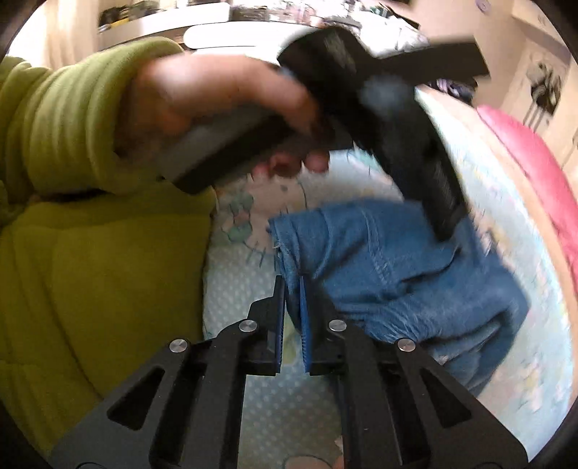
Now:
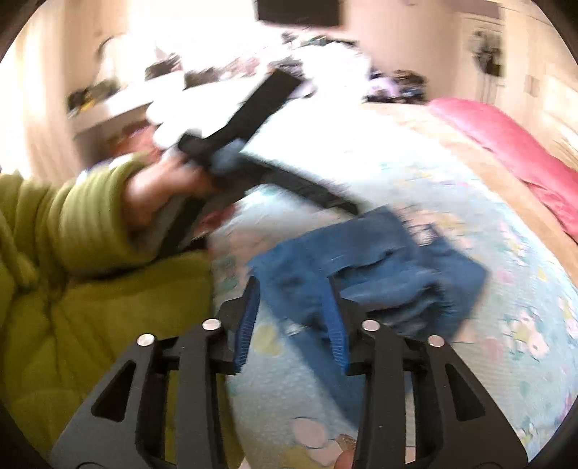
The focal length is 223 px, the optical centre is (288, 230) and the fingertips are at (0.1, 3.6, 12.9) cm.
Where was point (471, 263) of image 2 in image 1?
[519, 292]
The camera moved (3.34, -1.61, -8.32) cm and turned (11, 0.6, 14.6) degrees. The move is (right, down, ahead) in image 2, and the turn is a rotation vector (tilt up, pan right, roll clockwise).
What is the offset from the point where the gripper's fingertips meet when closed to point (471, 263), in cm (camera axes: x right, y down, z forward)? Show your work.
Match in image 1: (519, 292)
Lens distortion: too large to triangulate
Estimated depth ≈ 21.3 cm
Right of the camera ≈ 23.7 cm
Down from the camera ≈ 4.3 cm
Offset = (right, down, depth) − fingertips = (23.7, 4.3, 21.3) − (0.1, 3.6, 12.9) = (23.6, 0.7, 8.4) cm
Would the fingertips close on that exact spot? no
